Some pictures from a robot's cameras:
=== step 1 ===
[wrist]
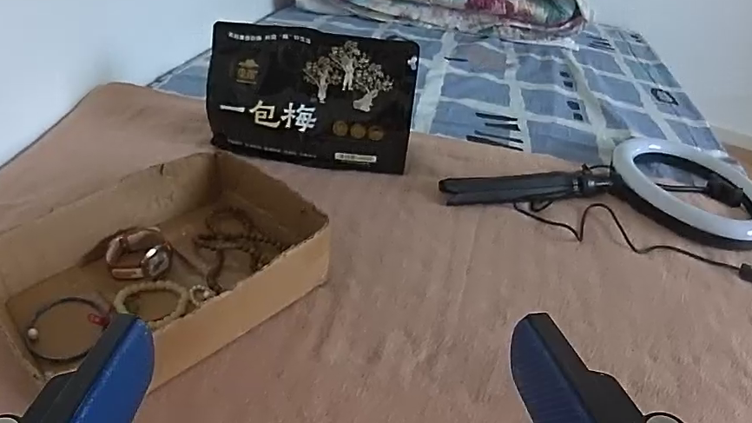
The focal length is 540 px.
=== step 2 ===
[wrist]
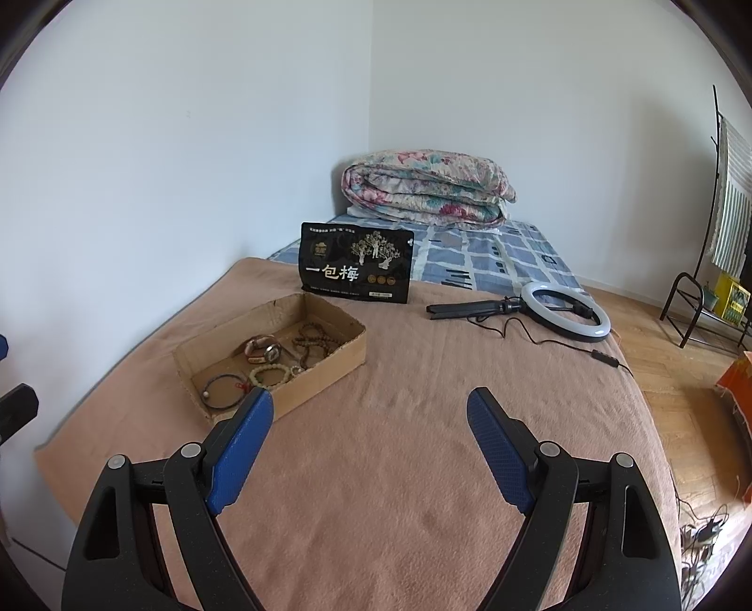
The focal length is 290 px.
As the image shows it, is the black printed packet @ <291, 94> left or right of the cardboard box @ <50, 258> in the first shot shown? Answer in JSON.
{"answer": "right"}
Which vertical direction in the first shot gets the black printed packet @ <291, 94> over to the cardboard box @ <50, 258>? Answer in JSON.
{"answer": "down"}
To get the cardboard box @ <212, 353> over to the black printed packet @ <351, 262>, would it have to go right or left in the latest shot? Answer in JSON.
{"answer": "right"}
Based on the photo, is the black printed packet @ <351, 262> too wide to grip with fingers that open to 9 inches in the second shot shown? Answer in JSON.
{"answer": false}
